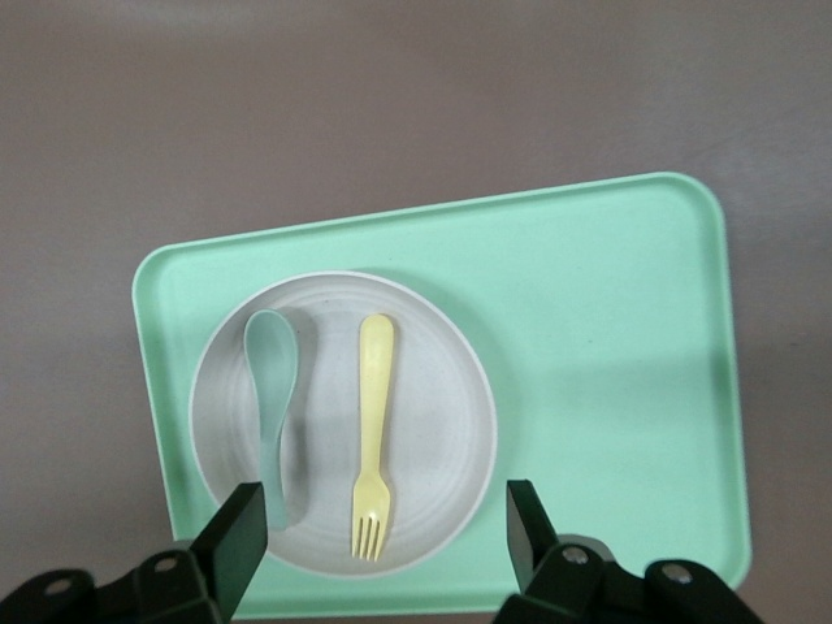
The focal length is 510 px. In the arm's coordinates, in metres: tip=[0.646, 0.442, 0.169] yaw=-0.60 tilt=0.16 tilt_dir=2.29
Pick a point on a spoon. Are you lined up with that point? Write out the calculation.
Spoon: pixel (269, 334)
Where the gripper would land: (440, 387)
Gap right in the image ≈ -0.110 m
Gap up in the image ≈ 0.035 m
Image right, in the arm's axes = (cos(yaw), sin(yaw)) = (cos(-0.60), sin(-0.60)) = (0.825, -0.565)
Image up, in the arm's axes = (-sin(yaw), cos(yaw)) = (0.565, 0.825)
Move = gap right × image right + gap up × image up = -0.110 × (0.825, -0.565) + 0.035 × (0.565, 0.825) = (-0.071, 0.091) m
Target = tip + move = (0.646, 0.442) + (-0.071, 0.091) = (0.575, 0.533) m
Length of the move = √((-0.071)² + 0.091²) = 0.115 m
Lined up (within 0.02 m)? 0.115 ≥ 0.02, so no
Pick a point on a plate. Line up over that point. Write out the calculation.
Plate: pixel (440, 428)
Where the gripper would land: (440, 387)
Gap right in the image ≈ 0.000 m
Gap up in the image ≈ -0.028 m
Image right, in the arm's axes = (cos(yaw), sin(yaw)) = (cos(-0.60), sin(-0.60)) = (0.825, -0.565)
Image up, in the arm's axes = (-sin(yaw), cos(yaw)) = (0.565, 0.825)
Move = gap right × image right + gap up × image up = 0.000 × (0.825, -0.565) + (-0.028) × (0.565, 0.825) = (-0.016, -0.023) m
Target = tip + move = (0.646, 0.442) + (-0.016, -0.023) = (0.630, 0.419) m
Length of the move = √((-0.016)² + (-0.023)²) = 0.028 m
Lined up to begin with (within 0.02 m)? 0.028 ≥ 0.02, so no
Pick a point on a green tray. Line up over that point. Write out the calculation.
Green tray: pixel (588, 291)
Where the gripper would land: (440, 387)
Gap right in the image ≈ 0.092 m
Gap up in the image ≈ 0.060 m
Image right, in the arm's axes = (cos(yaw), sin(yaw)) = (cos(-0.60), sin(-0.60)) = (0.825, -0.565)
Image up, in the arm's axes = (-sin(yaw), cos(yaw)) = (0.565, 0.825)
Move = gap right × image right + gap up × image up = 0.092 × (0.825, -0.565) + 0.060 × (0.565, 0.825) = (0.110, -0.002) m
Target = tip + move = (0.646, 0.442) + (0.110, -0.002) = (0.756, 0.440) m
Length of the move = √(0.110² + (-0.002)²) = 0.110 m
Lined up to begin with (within 0.02 m)? 0.110 ≥ 0.02, so no
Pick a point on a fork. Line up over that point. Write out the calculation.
Fork: pixel (371, 494)
Where the gripper would land: (440, 387)
Gap right in the image ≈ -0.046 m
Gap up in the image ≈ -0.071 m
Image right, in the arm's axes = (cos(yaw), sin(yaw)) = (cos(-0.60), sin(-0.60)) = (0.825, -0.565)
Image up, in the arm's axes = (-sin(yaw), cos(yaw)) = (0.565, 0.825)
Move = gap right × image right + gap up × image up = -0.046 × (0.825, -0.565) + (-0.071) × (0.565, 0.825) = (-0.078, -0.033) m
Target = tip + move = (0.646, 0.442) + (-0.078, -0.033) = (0.568, 0.409) m
Length of the move = √((-0.078)² + (-0.033)²) = 0.085 m
Lined up to begin with (within 0.02 m)? 0.085 ≥ 0.02, so no
